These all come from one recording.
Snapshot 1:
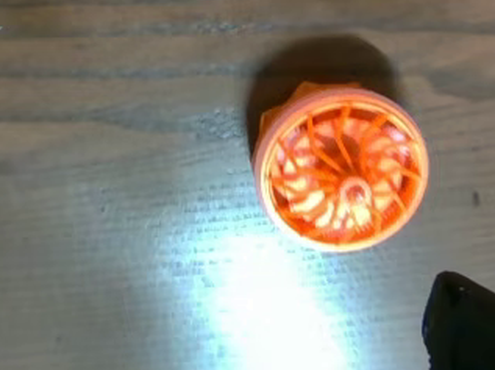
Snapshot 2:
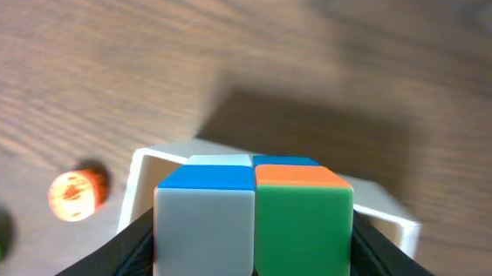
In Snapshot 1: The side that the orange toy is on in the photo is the right.
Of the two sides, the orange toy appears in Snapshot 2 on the left.
